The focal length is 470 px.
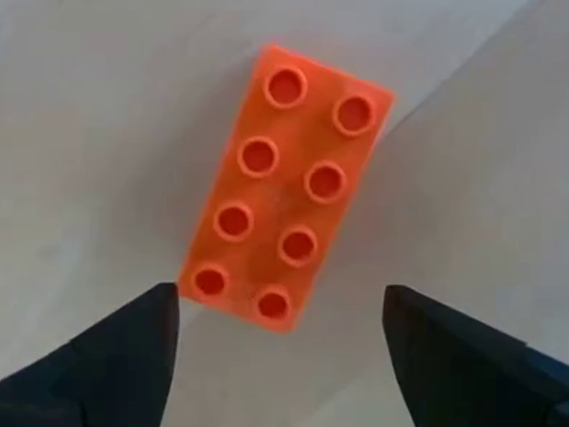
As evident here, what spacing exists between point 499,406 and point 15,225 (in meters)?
0.112

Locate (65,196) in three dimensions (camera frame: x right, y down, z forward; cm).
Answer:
(-5.5, -0.4, 11.1)

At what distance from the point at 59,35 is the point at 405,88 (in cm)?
7.8

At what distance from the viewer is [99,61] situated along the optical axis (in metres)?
0.102

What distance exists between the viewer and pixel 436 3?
9.8cm

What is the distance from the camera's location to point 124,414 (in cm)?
6.7

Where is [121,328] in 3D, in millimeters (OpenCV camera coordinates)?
(-27, 19, 74)

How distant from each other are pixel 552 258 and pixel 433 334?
4.6cm

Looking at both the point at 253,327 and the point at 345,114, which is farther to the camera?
the point at 253,327

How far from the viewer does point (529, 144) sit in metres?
0.105

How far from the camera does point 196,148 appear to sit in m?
0.107

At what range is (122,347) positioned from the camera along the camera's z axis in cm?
6.8

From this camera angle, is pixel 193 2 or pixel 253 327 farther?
pixel 253 327

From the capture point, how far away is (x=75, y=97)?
10.4 cm

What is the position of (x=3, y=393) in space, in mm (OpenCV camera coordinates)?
(-35, 22, 54)

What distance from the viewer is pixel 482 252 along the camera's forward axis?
0.369 ft

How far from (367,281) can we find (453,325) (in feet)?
0.112

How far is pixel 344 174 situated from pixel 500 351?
0.043m

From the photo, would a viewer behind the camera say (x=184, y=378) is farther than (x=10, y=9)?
Yes

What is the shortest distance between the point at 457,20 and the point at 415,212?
0.041 meters

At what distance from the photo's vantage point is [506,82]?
0.102 m
